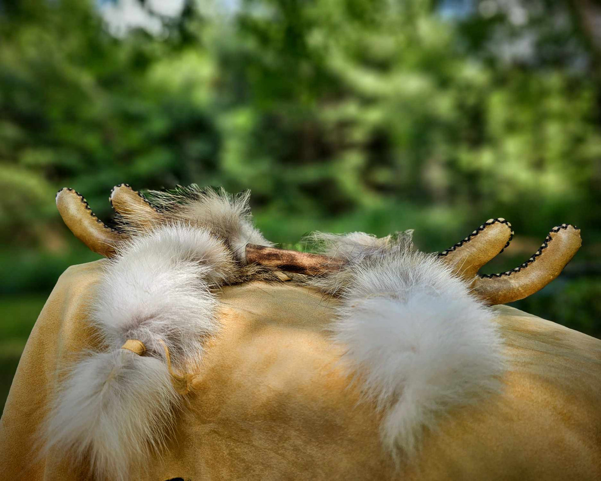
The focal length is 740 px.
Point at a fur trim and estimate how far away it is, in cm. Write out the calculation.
Position in the image: (148, 313)
Edge pixels: (94, 472), (193, 229)
Span in the image = sqrt((193 - 94)^2 + (472 - 229)^2) = 262 px
Actual span ≈ 23.1 cm
Distance = focal length * actual span / span in the image = 740 * 23.1 / 262 = 65.2 cm
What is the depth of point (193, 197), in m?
0.801
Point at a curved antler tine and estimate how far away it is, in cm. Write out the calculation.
Position in the image: (530, 268)
Edge pixels: (483, 299), (579, 237)
Span in the image = sqrt((579 - 483)^2 + (299 - 237)^2) = 114 px
Actual span ≈ 11.4 cm
Distance = focal length * actual span / span in the image = 740 * 11.4 / 114 = 74.0 cm
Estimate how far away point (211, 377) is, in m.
0.649
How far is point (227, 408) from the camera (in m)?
0.638
